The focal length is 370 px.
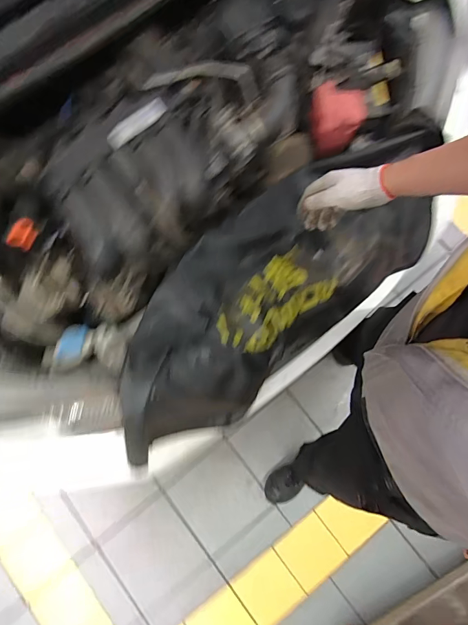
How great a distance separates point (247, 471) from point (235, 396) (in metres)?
0.735

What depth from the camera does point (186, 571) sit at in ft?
4.605

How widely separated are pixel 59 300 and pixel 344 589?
147.8 cm

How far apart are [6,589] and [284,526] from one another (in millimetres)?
1098

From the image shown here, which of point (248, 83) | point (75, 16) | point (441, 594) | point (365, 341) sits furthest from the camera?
point (441, 594)

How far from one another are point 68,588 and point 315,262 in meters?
1.439

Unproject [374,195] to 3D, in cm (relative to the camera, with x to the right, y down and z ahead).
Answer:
(22.4, -18.6, 58.9)

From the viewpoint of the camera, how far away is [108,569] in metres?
1.363

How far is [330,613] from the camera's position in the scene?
1368mm

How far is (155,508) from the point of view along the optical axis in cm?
142.6

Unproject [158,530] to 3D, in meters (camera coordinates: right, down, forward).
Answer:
(-0.291, 0.834, 1.415)

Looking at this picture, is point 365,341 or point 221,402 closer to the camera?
point 221,402

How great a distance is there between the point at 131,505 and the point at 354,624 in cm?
91.6

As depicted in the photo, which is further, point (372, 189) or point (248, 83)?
point (248, 83)

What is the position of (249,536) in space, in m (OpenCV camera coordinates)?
(0.058, 0.852, 1.404)

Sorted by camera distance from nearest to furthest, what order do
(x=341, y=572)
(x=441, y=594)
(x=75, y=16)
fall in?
(x=75, y=16) → (x=441, y=594) → (x=341, y=572)

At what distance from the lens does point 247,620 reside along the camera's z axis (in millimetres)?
1355

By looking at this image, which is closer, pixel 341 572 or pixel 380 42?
pixel 380 42

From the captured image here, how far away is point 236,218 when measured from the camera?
754 millimetres

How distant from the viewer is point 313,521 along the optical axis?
141.8cm

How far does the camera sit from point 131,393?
27.49 inches

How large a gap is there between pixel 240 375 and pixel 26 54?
2.354 feet

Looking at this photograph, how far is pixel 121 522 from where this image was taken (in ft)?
4.577
